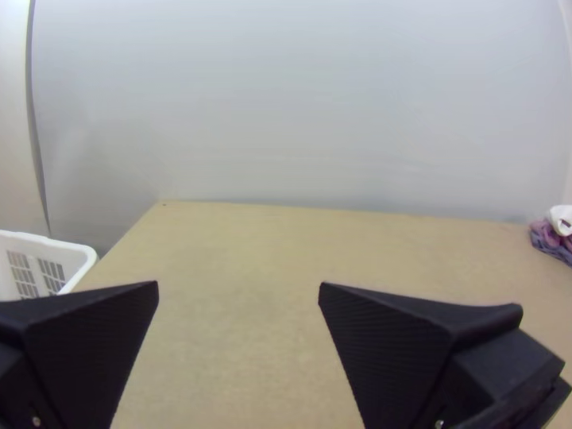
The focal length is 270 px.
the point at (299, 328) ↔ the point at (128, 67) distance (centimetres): 59.4
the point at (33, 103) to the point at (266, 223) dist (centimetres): 70.7
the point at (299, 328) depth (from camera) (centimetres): 28.0
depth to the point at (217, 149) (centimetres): 55.3
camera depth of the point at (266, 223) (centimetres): 51.2
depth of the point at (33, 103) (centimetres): 45.5
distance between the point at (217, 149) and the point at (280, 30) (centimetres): 29.0
